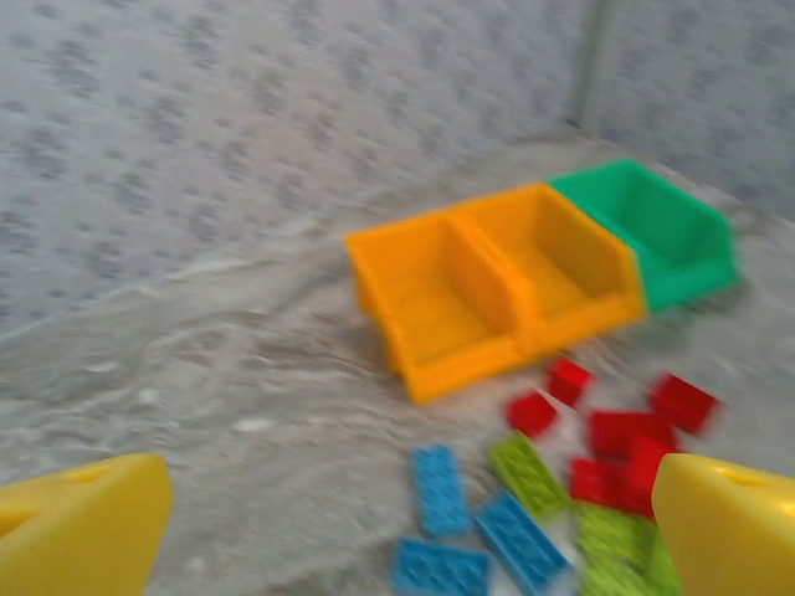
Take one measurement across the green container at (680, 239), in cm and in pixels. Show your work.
True size ~ 18.3 cm
Edges: (609, 164), (710, 292)
Apparent size = sqrt((710 - 609)**2 + (292 - 164)**2) = 163 px
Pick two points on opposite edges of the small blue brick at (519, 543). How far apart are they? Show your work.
True size ~ 3.4 cm
Edges: (501, 558), (539, 527)
Apparent size = sqrt((539 - 501)**2 + (558 - 527)**2) = 49 px
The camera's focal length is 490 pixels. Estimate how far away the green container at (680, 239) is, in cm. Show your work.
Depth = focal length * true size / apparent size = 490 * 18.3 / 163 = 55.0 cm
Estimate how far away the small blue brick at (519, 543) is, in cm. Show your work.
Depth = focal length * true size / apparent size = 490 * 3.4 / 49 = 34.0 cm
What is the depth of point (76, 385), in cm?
46.2
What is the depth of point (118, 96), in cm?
46.9
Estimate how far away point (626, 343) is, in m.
0.477
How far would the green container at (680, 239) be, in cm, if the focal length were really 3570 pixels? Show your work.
Depth = focal length * true size / apparent size = 3570 * 18.3 / 163 = 400.8 cm
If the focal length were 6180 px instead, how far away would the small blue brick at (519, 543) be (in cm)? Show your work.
Depth = focal length * true size / apparent size = 6180 * 3.4 / 49 = 428.8 cm
